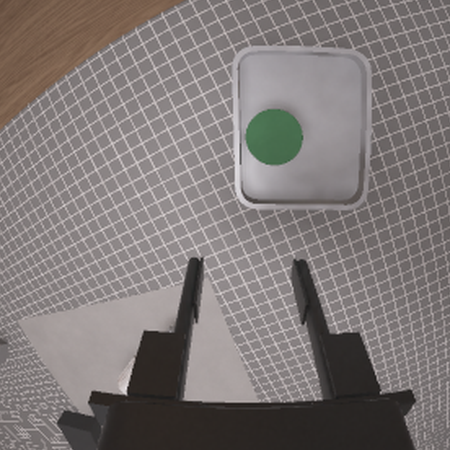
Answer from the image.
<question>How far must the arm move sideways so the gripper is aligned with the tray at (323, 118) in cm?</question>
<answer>right by 5.9</answer>
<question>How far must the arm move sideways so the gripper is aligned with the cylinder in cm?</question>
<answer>right by 2.0</answer>
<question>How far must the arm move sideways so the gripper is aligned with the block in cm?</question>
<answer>left by 21.5</answer>
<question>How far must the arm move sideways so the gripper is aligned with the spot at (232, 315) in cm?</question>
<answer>left by 0.8</answer>
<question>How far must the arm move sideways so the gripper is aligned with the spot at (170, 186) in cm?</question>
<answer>left by 5.8</answer>
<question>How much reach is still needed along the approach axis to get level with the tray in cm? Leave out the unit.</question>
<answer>9.7</answer>
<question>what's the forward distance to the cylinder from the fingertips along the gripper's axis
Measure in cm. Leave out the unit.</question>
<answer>7.7</answer>
